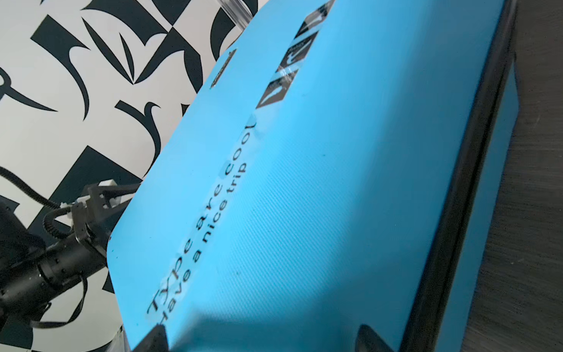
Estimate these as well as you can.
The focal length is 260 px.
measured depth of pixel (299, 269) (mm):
91
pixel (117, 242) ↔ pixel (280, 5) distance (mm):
250
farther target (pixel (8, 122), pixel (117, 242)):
pixel (8, 122)
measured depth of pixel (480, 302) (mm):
208
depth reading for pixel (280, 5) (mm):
245
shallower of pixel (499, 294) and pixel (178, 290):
pixel (178, 290)
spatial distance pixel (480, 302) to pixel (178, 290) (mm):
228
